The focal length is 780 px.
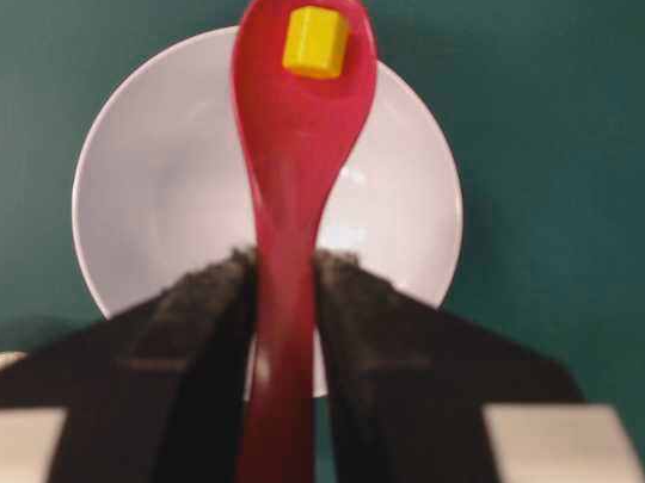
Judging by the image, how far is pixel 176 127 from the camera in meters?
0.342

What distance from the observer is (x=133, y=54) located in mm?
384

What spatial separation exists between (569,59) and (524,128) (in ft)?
0.161

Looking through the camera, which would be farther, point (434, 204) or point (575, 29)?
point (575, 29)

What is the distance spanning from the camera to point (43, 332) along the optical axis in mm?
348

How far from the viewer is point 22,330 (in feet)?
1.138

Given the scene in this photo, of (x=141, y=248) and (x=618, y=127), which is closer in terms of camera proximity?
(x=141, y=248)

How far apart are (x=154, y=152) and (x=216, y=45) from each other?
54 mm

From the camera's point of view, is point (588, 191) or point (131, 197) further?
point (588, 191)

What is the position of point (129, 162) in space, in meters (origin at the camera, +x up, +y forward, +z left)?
(0.033, 0.326, 0.082)

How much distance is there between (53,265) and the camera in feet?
1.167

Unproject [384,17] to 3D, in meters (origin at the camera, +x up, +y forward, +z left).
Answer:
(0.118, 0.407, -0.032)

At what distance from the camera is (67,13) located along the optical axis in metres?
0.384

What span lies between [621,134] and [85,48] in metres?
0.280

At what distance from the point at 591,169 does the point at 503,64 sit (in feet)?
0.235

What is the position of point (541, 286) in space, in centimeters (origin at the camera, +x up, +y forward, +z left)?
(-2.2, 38.8, -10.8)

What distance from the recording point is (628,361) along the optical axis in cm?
38.5

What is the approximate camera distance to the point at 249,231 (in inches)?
14.18

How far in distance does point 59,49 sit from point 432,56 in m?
0.190

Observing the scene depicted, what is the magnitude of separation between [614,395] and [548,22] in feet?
0.651

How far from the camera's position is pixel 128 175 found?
0.327 m
